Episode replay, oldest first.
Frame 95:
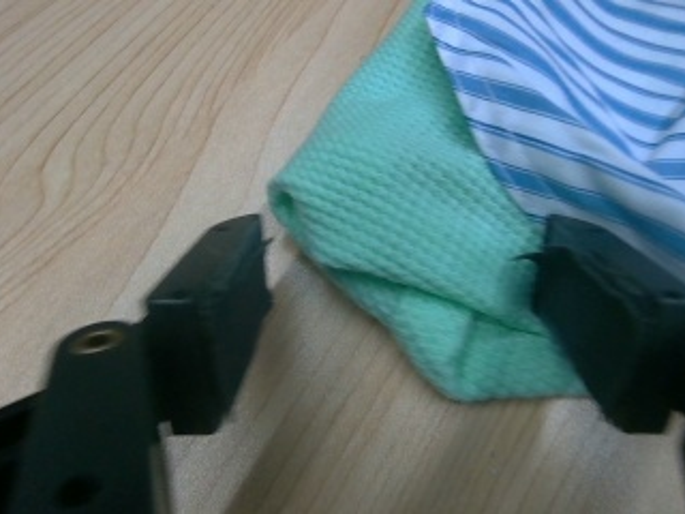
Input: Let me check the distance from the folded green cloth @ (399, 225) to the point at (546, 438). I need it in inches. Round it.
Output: Around 2 inches.
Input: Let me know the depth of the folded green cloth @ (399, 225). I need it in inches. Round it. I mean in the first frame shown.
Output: 4 inches.
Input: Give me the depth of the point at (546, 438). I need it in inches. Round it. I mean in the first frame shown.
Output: Close to 4 inches.
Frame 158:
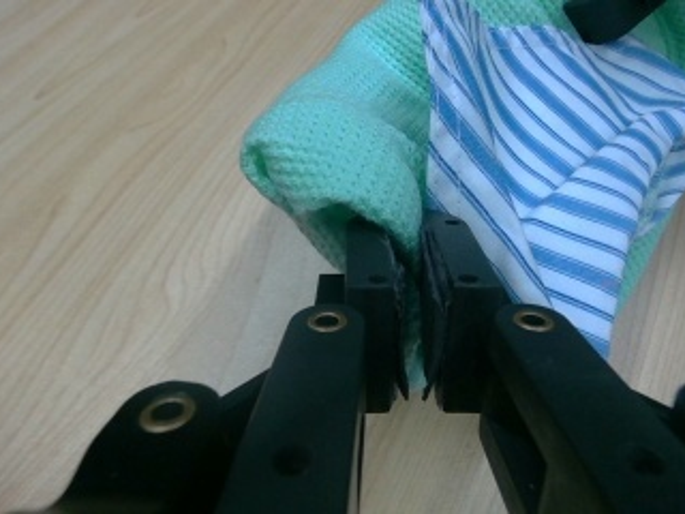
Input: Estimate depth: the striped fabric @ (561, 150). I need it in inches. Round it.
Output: Somewhere near 5 inches.
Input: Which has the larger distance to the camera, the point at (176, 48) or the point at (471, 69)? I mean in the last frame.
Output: My answer is the point at (176, 48).
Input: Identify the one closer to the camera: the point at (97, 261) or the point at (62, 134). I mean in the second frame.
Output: That would be the point at (97, 261).
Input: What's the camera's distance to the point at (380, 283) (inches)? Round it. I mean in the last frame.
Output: I'd say 3 inches.
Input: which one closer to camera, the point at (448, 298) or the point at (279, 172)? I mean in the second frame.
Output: Closer: the point at (448, 298)
